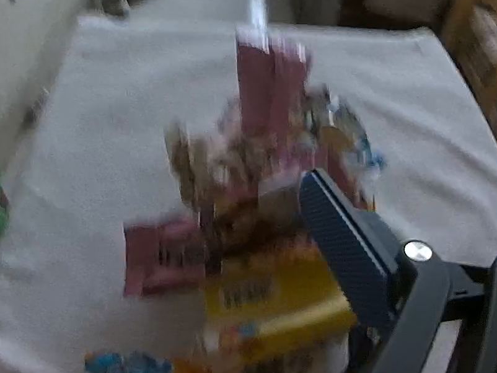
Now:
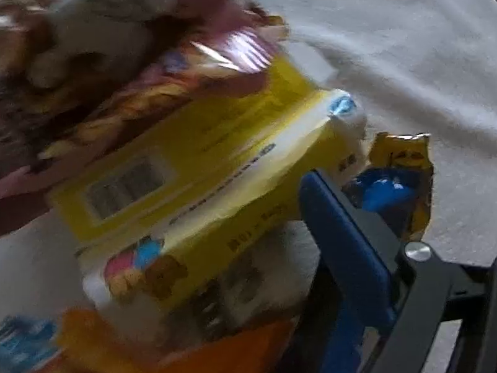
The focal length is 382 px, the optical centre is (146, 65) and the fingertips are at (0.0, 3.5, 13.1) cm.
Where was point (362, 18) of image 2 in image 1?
[426, 216]
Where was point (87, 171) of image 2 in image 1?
[230, 277]
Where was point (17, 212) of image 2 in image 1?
[176, 288]
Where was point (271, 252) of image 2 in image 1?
[320, 353]
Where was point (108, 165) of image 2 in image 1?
[243, 277]
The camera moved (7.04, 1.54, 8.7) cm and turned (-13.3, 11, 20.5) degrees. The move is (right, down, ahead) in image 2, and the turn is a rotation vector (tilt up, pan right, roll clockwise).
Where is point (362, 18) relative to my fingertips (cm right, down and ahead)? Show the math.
Match in image 1: (426, 216)
Lens distortion: too large to triangulate
Depth by eye ≈ 23.9 cm
Right of the camera ≈ 15.4 cm
Down from the camera ≈ -3.3 cm
Offset = (right, down, depth) - fingertips = (15.4, -3.3, 23.9) - (0.0, 3.5, 13.1) = (15.4, -6.8, 10.8) cm
Would closing now pinch that exact spot? no
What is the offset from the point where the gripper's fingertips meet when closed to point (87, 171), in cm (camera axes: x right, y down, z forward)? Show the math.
Match in image 1: (230, 277)
Lens distortion: too large to triangulate
Depth by eye ≈ 13.6 cm
Right of the camera ≈ -2.2 cm
Down from the camera ≈ 3.9 cm
Offset = (right, down, depth) - fingertips = (-2.2, 3.9, 13.6) - (0.0, 3.5, 13.1) = (-2.2, 0.4, 0.5) cm
Would closing now pinch that exact spot? maybe
